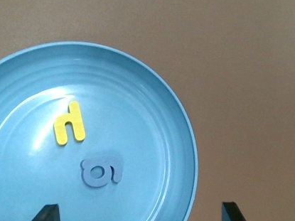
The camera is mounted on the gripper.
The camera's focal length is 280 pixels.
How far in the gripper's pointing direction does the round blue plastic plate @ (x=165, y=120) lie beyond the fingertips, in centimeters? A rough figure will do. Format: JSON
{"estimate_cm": 10}
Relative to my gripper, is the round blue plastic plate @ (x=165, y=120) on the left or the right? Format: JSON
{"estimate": "right"}
